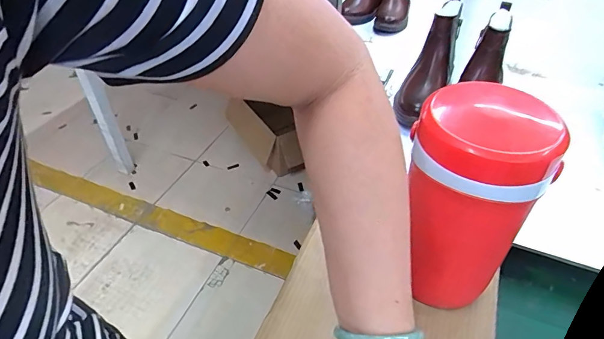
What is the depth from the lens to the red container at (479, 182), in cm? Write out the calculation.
Edges: (518, 89), (413, 298)
Actual size across the line of sight ≈ 24.3 cm
Size in pixels = √((518 − 413)² + (298 − 89)²) = 234 px
Focal length ≈ 380 px
Distance = focal length × actual size / size in pixels = 380 × 24.3 / 234 = 39.5 cm
